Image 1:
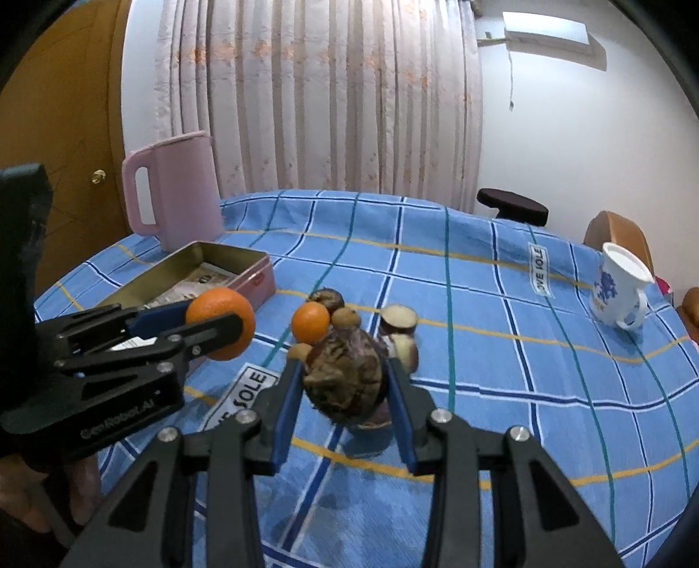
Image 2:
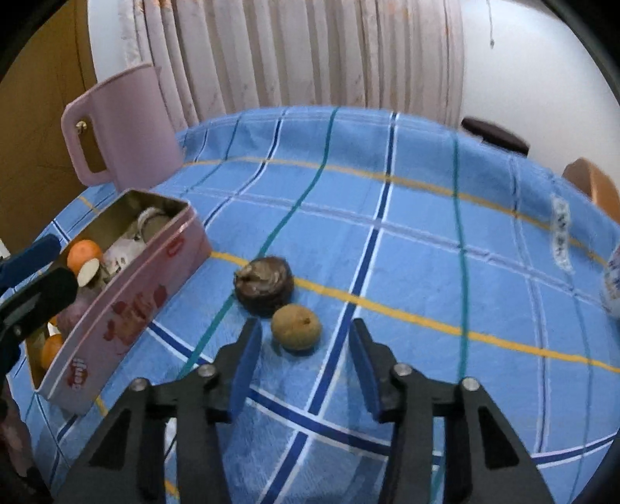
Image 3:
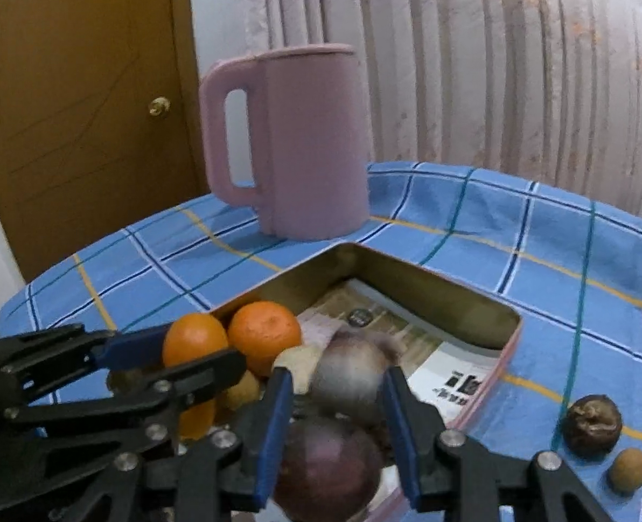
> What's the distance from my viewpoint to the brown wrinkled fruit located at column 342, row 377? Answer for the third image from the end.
99 mm.
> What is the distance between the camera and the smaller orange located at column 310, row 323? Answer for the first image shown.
226 mm.
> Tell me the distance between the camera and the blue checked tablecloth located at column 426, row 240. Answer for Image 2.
174 mm.
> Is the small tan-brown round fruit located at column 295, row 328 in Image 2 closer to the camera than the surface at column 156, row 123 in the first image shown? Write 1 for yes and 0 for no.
1
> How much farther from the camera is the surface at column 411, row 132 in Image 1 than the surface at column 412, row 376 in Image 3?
1263 mm.
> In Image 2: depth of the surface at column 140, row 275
132 mm.
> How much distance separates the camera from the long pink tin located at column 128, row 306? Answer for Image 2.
128 mm.
